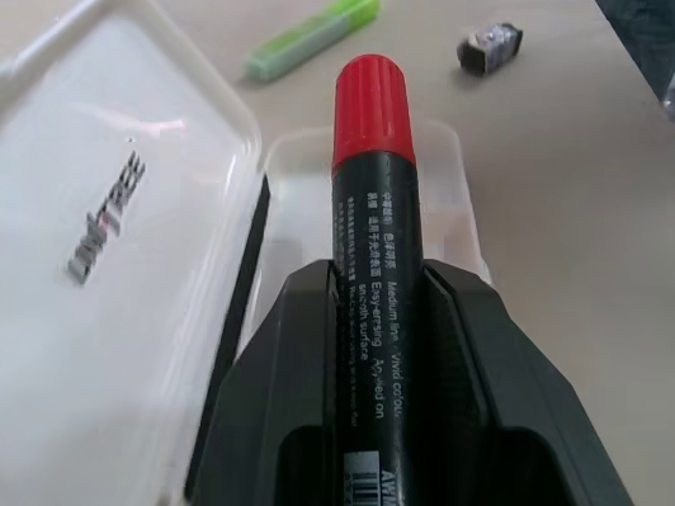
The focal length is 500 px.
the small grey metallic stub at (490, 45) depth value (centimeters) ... 27.2
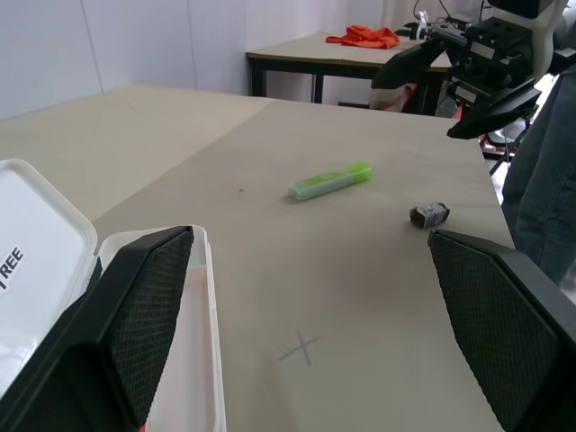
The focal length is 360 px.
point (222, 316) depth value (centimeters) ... 24.8
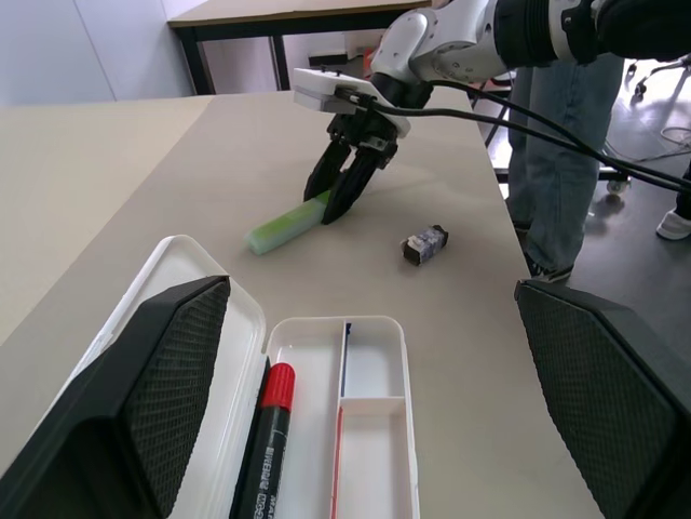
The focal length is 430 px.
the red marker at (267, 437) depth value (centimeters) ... 22.1
